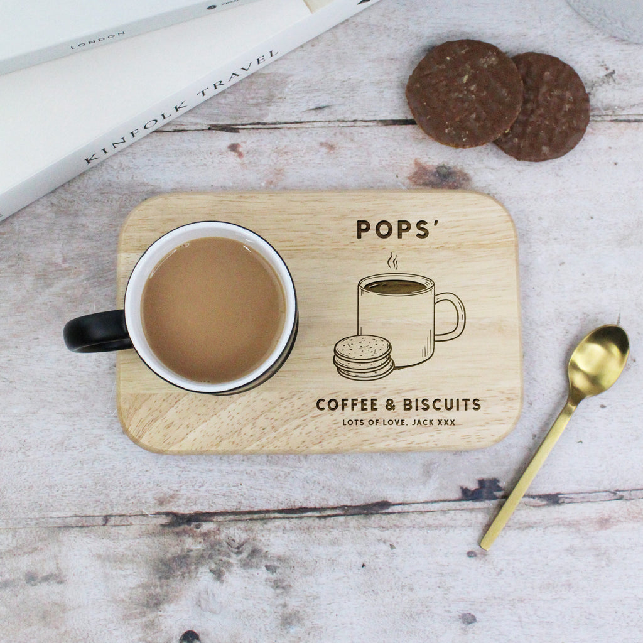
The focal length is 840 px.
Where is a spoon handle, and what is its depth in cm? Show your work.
Location: (528, 475)
Edge pixels: (483, 547), (571, 402)
Size in pixels = sqrt((571 - 483)^2 + (547 - 402)^2) = 170 px
Physical size ≈ 9.1 cm
Depth = focal length * physical size / size in pixels = 840 * 9.1 / 170 = 45.0 cm
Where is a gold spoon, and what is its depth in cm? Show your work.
Location: (583, 384)
Edge pixels: (484, 548), (619, 326)
Size in pixels = sqrt((619 - 484)^2 + (548 - 326)^2) = 260 px
Physical size ≈ 13.9 cm
Depth = focal length * physical size / size in pixels = 840 * 13.9 / 260 = 44.9 cm
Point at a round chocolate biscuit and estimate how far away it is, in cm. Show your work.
Location: (464, 92)
Edge pixels: (406, 99), (520, 87)
Size in pixels = sqrt((520 - 406)^2 + (99 - 87)^2) = 115 px
Physical size ≈ 6.1 cm
Depth = focal length * physical size / size in pixels = 840 * 6.1 / 115 = 44.6 cm
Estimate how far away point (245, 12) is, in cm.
42.9
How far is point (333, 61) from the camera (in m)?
0.460
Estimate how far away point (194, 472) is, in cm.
45.4
